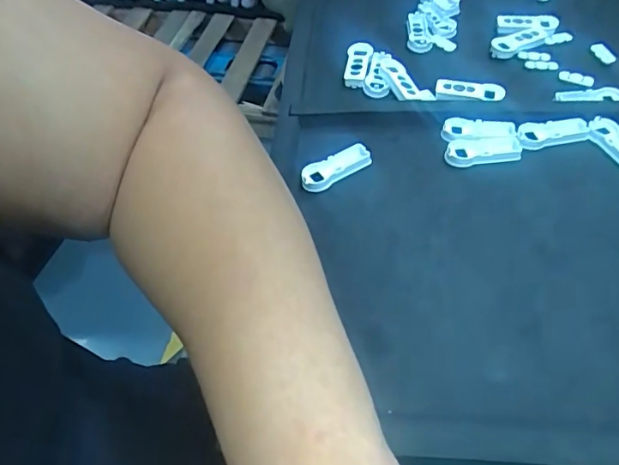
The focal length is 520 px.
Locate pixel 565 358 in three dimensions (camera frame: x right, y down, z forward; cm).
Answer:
(14.4, 7.1, 29.1)

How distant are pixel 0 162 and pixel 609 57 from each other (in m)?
0.492

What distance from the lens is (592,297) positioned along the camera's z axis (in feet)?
1.045

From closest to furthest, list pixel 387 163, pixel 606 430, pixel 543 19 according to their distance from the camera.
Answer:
pixel 606 430, pixel 387 163, pixel 543 19

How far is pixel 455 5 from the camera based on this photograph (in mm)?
528

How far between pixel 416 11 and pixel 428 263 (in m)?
0.302

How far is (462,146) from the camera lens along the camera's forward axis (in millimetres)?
404

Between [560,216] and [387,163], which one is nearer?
[560,216]

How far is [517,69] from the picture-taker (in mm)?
480

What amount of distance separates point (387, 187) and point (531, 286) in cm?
12.4

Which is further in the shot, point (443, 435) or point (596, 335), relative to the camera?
point (596, 335)

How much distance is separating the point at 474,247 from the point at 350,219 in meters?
0.089

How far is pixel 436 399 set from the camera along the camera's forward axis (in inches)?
10.86

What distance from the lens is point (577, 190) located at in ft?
1.226

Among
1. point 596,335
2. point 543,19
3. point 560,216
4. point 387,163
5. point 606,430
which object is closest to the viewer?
point 606,430

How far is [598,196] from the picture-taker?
1.212 ft

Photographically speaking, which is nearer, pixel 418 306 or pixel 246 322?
pixel 246 322

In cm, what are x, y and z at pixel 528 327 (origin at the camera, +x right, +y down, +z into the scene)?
(12.9, 5.6, 30.5)

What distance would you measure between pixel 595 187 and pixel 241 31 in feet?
5.359

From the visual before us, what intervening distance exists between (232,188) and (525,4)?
1.364 ft

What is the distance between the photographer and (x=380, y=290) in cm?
33.1

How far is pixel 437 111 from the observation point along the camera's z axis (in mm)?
421

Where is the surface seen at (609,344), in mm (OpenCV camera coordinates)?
(173, 65, 299)
